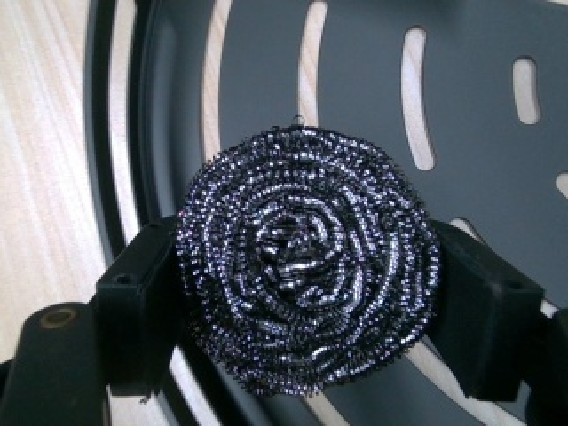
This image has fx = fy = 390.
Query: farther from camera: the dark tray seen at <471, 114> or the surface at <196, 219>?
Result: dark tray seen at <471, 114>
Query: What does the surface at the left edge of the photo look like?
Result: It is a pale surface with a light wood grain.
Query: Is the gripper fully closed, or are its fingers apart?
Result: The gripper is open, with its fingers apart on either side of the photo.
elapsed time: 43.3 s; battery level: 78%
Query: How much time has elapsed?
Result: The elapsed time is 43.3 s.
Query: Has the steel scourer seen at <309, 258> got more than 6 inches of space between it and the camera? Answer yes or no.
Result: no
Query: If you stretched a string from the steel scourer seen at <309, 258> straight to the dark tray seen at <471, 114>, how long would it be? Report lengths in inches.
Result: 4.2
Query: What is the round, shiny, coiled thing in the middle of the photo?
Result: It is a metal scouring pad.
